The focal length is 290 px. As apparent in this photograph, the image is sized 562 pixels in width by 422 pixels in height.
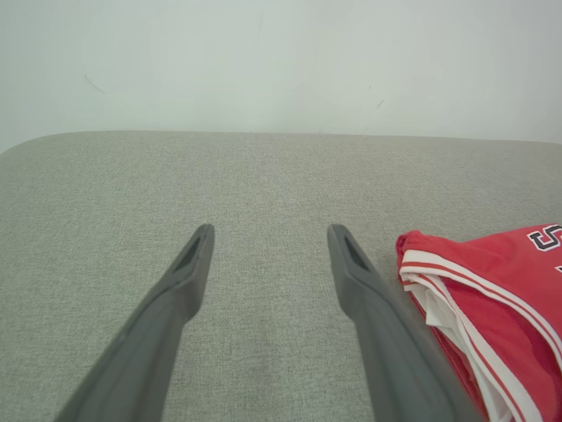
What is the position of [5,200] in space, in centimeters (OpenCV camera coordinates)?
(-29.1, -1.1, 27.8)

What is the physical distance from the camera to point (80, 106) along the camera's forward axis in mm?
515

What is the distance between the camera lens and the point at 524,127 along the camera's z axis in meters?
0.696

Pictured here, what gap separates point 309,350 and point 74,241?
0.710ft

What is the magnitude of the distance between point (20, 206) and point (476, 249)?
429 mm

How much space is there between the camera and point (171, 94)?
1.731 feet

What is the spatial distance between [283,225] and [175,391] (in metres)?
0.156

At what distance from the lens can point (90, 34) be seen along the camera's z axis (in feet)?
1.457

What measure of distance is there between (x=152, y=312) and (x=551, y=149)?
0.735 meters

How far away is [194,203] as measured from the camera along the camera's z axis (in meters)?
0.287

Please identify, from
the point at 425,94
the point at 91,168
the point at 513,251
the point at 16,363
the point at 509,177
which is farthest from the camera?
the point at 425,94

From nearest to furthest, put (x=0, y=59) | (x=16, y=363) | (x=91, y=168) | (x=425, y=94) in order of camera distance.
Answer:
1. (x=16, y=363)
2. (x=91, y=168)
3. (x=0, y=59)
4. (x=425, y=94)

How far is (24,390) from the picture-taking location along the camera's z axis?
0.531 feet

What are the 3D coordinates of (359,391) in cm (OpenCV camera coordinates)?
(5.0, 11.7, 18.8)

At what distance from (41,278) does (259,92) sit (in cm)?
46.6

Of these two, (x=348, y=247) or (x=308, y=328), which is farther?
(x=308, y=328)

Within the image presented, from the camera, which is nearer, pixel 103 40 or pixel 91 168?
pixel 91 168

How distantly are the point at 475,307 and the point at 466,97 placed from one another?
0.578 m

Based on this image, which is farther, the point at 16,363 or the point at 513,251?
the point at 513,251

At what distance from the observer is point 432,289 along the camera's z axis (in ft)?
0.687

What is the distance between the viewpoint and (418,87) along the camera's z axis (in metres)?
0.593

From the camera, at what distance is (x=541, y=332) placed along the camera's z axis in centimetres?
19.6

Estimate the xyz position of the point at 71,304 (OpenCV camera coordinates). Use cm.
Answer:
(-15.5, 6.9, 20.1)
